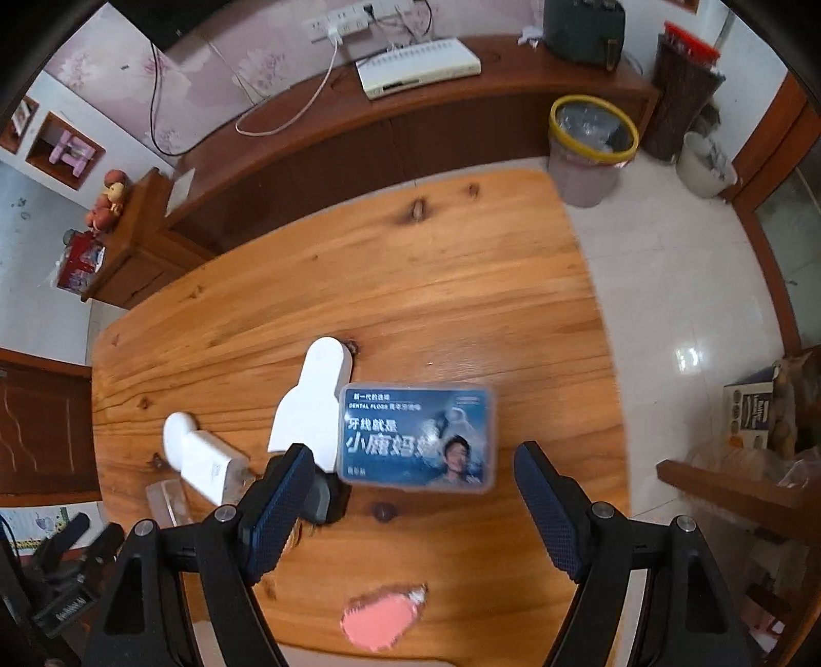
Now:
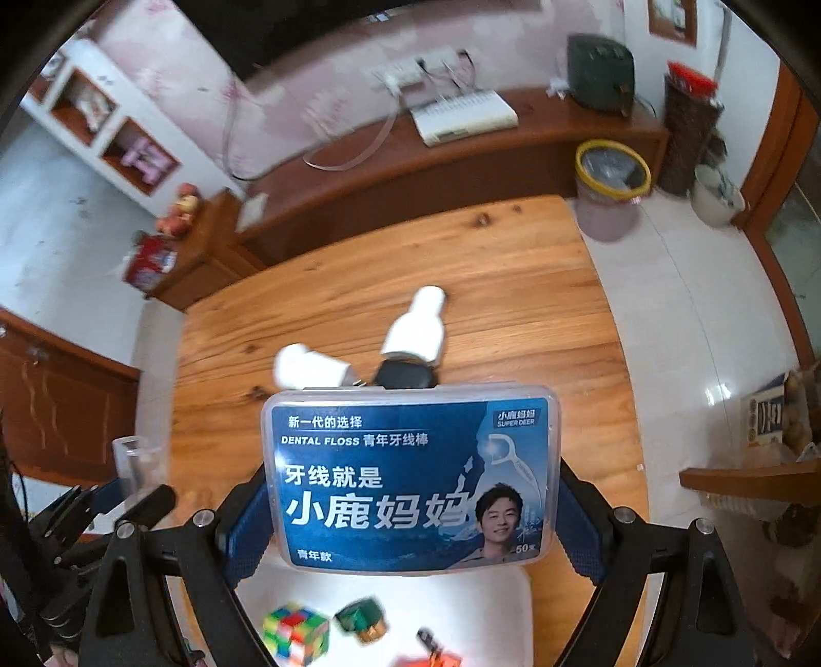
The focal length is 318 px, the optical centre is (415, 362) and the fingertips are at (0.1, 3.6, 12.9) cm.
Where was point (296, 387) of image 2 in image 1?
[185, 477]
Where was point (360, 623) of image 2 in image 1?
out of view
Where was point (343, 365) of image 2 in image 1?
[225, 461]
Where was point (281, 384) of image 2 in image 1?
[171, 464]
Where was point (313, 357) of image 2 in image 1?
[194, 442]
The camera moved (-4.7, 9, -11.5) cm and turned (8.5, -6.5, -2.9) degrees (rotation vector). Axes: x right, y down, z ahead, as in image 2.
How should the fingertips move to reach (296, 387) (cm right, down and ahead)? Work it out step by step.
Same point in image 1: (185, 477)
Lens distortion: too large to triangulate
Estimated depth ≈ 32.1 cm
Right of the camera ≈ -12.7 cm
Down from the camera ≈ 2.7 cm
From the fingertips = (right, down, depth) - fingertips = (-12.7, 2.7, 32.1) - (0.1, 3.6, 12.9) = (-12.8, -0.9, 19.2) cm
Would closing now pinch that exact spot? no
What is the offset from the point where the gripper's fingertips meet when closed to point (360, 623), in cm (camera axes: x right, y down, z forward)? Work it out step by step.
Same point in image 1: out of view, so can't triangulate
Estimated depth ≈ 21.4 cm
Right of the camera ≈ -5.0 cm
Down from the camera ≈ 23.8 cm
From the fingertips = (right, down, depth) - fingertips = (-5.0, 23.8, 21.4) - (0.1, 3.6, 12.9) = (-5.1, 20.2, 8.5) cm
Would closing now pinch that exact spot? no
